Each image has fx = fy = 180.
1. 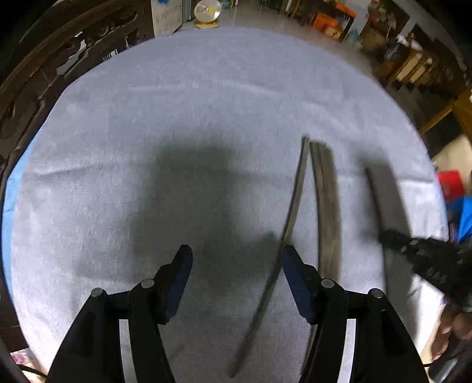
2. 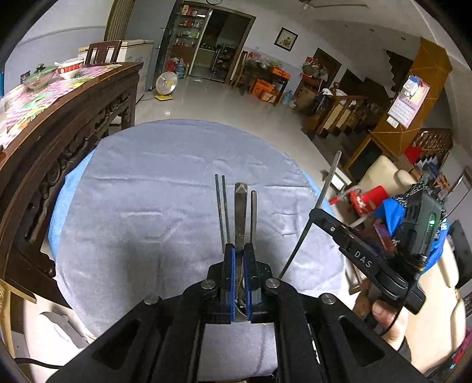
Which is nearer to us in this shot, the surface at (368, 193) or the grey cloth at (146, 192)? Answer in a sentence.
The grey cloth at (146, 192) is closest.
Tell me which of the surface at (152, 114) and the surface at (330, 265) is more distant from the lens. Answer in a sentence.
My answer is the surface at (152, 114).
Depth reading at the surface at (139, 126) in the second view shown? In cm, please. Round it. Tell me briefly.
57 cm.
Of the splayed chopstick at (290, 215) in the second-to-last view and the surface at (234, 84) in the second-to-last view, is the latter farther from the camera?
yes
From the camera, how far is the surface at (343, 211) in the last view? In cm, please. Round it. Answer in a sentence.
The surface at (343, 211) in the last view sits about 171 cm away.
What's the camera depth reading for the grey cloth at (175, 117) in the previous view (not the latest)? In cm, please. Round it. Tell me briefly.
Roughly 16 cm from the viewpoint.
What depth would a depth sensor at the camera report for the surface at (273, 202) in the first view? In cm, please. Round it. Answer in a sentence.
That's 15 cm.
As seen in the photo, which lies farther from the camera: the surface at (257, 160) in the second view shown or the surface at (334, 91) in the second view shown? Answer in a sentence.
The farther one is the surface at (334, 91) in the second view shown.
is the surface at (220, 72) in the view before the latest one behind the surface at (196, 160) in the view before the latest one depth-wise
yes
